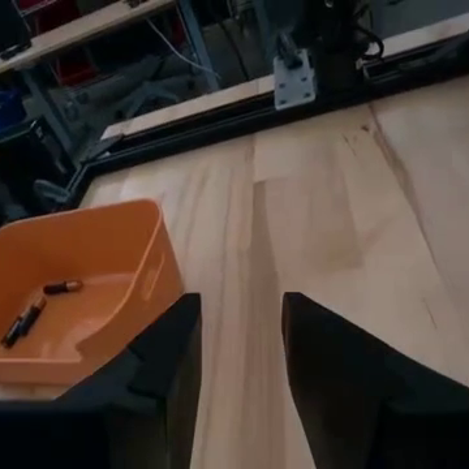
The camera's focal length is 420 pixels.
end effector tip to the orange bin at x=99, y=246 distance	329 millimetres.
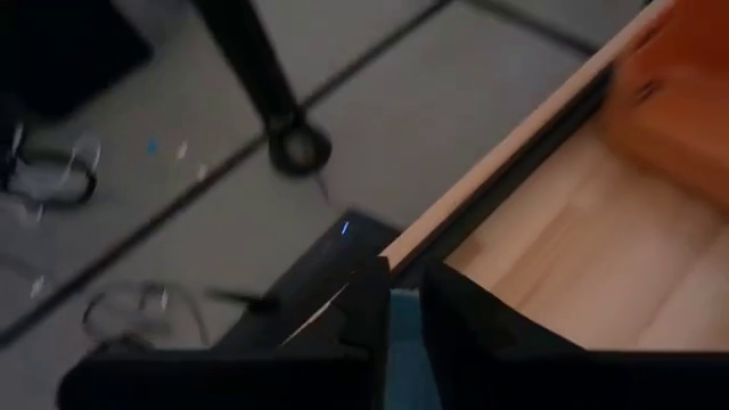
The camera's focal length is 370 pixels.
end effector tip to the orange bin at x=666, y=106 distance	354 millimetres.
